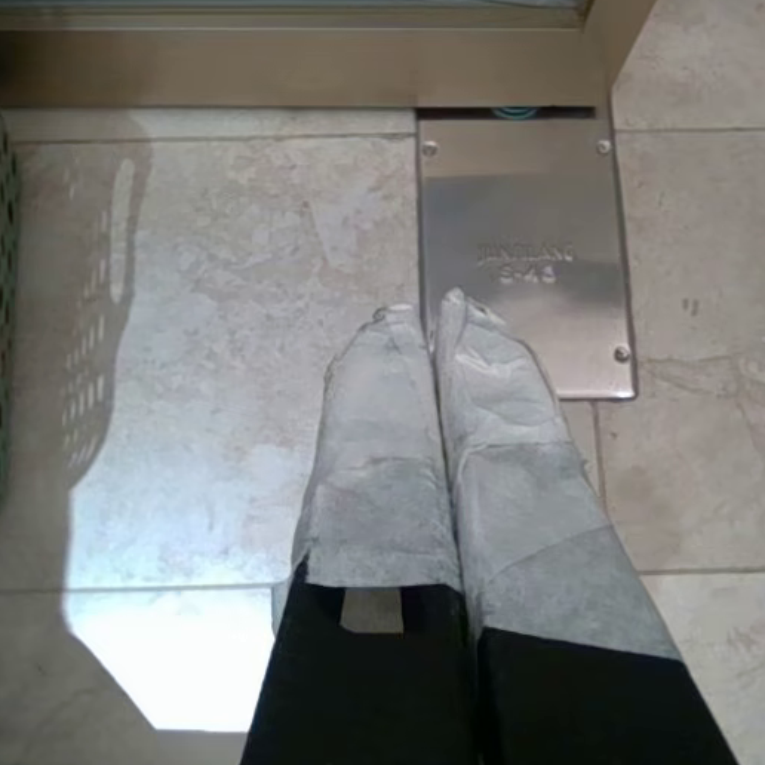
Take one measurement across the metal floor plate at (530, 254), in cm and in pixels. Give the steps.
True span ~ 15.6 cm
Opposite edges: (418, 256), (626, 253)
Apparent span = sqrt((626 - 418)**2 + (256 - 253)**2) = 208 px
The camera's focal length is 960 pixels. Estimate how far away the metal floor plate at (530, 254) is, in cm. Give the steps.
Depth = focal length * true span / apparent span = 960 * 15.6 / 208 = 72.0 cm
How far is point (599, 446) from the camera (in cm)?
68.6
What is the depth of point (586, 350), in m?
0.698
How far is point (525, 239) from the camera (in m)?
0.716
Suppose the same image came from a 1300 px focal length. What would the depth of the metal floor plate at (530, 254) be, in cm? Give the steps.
Depth = focal length * true span / apparent span = 1300 * 15.6 / 208 = 97.5 cm
